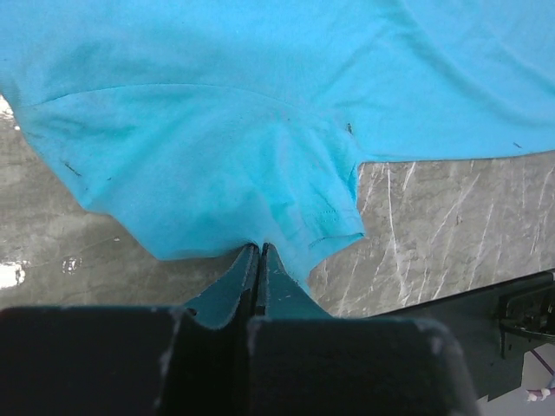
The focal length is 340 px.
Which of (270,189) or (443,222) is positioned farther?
(443,222)

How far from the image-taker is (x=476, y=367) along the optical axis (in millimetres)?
348

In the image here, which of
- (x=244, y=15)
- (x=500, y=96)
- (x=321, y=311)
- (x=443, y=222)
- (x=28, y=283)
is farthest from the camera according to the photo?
(x=500, y=96)

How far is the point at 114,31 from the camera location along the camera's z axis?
0.577ft

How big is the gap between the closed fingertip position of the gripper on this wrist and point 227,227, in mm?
63

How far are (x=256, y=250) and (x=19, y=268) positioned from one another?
12.4cm

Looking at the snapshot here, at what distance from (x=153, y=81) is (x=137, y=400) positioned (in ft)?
0.62

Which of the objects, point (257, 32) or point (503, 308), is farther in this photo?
point (503, 308)

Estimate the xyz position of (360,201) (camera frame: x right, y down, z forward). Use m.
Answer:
(0.065, -0.007, 0.264)

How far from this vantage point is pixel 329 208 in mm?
233

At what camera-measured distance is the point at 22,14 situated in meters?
0.16

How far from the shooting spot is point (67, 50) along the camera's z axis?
167 millimetres

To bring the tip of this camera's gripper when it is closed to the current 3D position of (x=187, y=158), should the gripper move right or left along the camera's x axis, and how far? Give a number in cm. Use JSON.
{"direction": "left", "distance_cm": 4.6}

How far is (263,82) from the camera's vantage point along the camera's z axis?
0.717 ft

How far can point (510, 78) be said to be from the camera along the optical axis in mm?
348

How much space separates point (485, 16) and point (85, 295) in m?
0.41

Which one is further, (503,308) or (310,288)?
(503,308)

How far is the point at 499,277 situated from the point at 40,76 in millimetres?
433

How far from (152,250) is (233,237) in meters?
0.05

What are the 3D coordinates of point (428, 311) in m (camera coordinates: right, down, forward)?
(0.140, 0.093, 0.309)

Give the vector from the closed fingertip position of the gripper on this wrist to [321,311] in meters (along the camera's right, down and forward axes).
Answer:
(0.016, 0.005, -0.072)

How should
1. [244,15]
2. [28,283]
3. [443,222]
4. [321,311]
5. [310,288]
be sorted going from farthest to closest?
[443,222] → [310,288] → [244,15] → [28,283] → [321,311]

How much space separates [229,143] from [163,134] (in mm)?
39

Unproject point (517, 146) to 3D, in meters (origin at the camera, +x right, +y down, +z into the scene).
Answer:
(0.257, -0.068, 0.358)

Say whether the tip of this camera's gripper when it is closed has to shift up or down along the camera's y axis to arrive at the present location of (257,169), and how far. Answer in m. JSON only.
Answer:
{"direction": "up", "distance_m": 0.044}

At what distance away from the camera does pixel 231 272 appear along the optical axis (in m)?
0.11

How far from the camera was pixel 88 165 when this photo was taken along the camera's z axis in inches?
6.84
